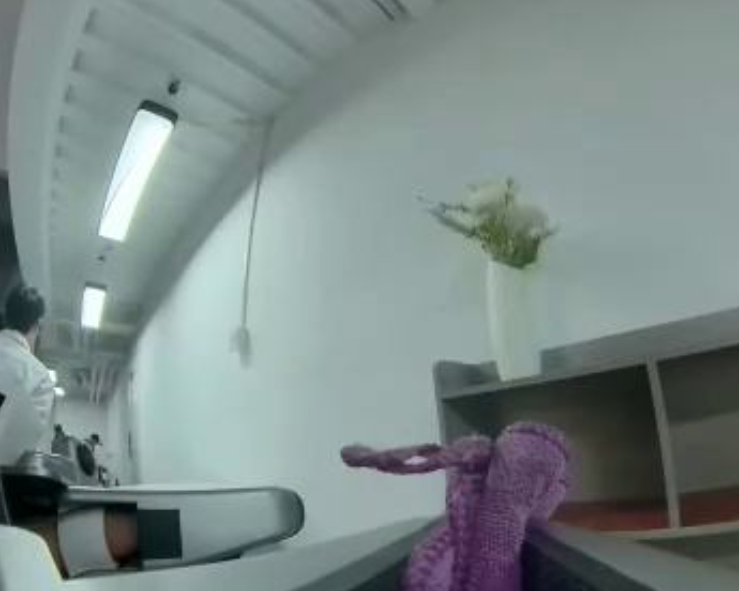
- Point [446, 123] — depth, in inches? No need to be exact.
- 32 in.
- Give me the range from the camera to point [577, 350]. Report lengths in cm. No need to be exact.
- 43 cm.
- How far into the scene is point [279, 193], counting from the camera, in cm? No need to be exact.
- 140 cm.
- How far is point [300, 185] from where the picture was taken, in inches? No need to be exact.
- 50 in.
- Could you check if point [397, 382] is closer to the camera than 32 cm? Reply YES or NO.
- NO.
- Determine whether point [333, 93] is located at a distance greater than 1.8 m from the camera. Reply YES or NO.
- NO.
